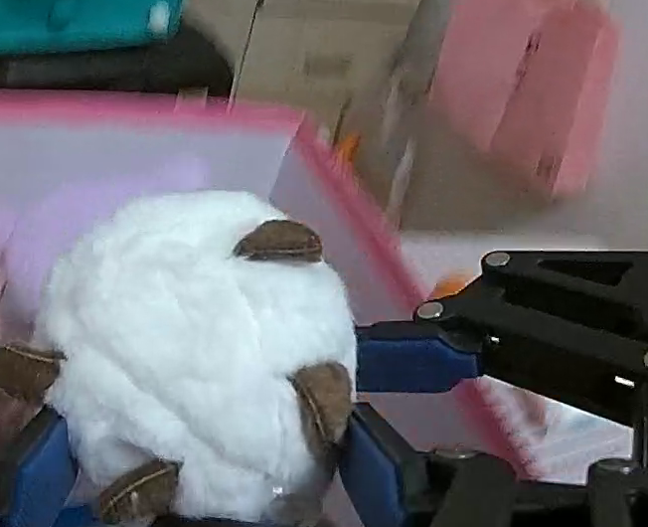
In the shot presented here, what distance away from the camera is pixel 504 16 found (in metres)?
1.071

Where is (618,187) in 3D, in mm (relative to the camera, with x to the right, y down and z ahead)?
(430, -106, 1013)

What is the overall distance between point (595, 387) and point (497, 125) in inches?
39.48

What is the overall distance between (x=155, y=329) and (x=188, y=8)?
3.442 feet

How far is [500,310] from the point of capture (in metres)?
0.178

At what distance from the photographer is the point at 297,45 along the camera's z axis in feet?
4.126

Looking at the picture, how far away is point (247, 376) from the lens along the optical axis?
0.139 meters

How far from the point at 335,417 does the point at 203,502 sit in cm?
3.0

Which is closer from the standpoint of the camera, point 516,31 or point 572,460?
point 572,460

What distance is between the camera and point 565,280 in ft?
0.581

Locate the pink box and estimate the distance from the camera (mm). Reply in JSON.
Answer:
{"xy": [86, 128], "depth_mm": 320}

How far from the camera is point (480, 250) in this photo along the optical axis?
53.9cm

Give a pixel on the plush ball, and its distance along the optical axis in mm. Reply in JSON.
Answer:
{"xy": [196, 347], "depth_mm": 140}

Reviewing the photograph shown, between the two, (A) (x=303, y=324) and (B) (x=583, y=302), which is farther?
(B) (x=583, y=302)

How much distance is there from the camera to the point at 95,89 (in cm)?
84.3

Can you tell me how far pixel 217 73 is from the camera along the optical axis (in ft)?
3.089

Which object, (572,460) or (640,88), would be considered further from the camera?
(640,88)

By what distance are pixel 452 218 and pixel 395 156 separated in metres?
0.154

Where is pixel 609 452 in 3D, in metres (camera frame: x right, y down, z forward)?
(0.176, 0.113, 0.417)
